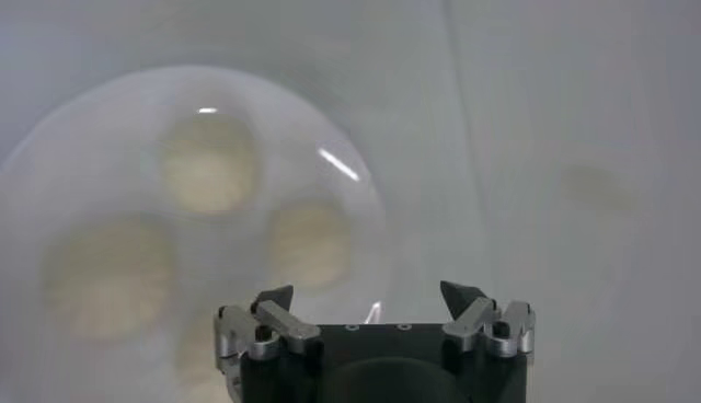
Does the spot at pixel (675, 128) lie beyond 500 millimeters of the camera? nope
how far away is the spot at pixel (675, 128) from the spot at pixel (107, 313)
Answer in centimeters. Close to 50.3 centimeters.
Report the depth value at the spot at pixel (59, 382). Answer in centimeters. Around 24.0 centimeters.
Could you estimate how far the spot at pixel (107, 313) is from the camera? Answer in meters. Approximately 0.263 meters.
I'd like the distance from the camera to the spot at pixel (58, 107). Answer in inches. Approximately 10.7 inches.
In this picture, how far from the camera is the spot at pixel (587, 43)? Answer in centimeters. Close to 38.2 centimeters.
